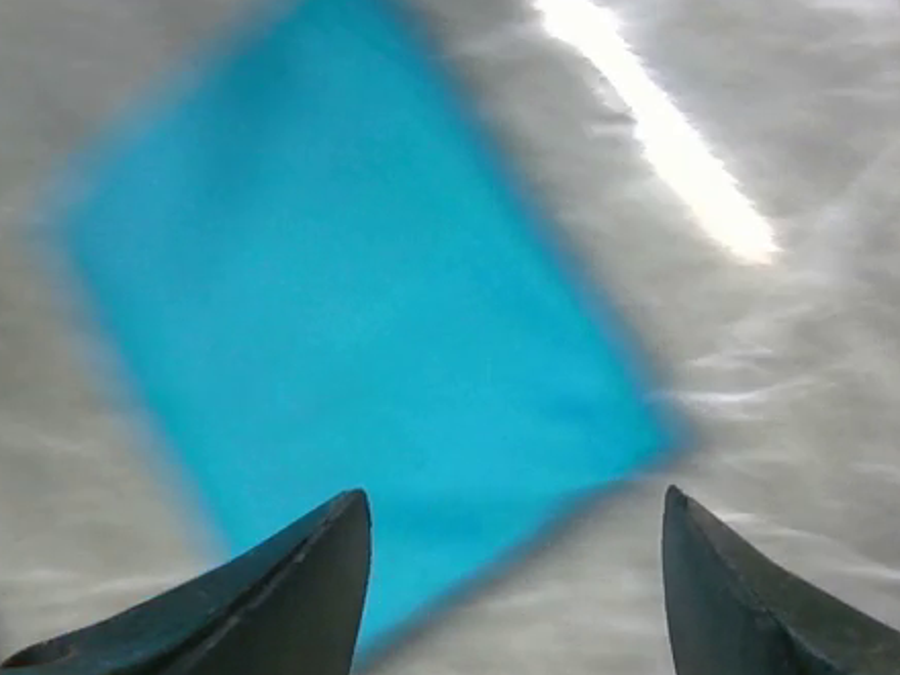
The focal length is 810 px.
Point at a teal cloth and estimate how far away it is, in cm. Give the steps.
Pixel: (336, 303)
Endpoints: (181, 78), (503, 556)
Span in the image = √((503 - 181)² + (556 - 78)²) = 576 px
True span ≈ 25.5 cm
Depth = focal length × true span / span in the image = 810 × 25.5 / 576 = 35.9 cm
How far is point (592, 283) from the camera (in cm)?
30.4
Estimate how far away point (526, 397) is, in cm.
31.5
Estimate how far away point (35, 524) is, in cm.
40.0
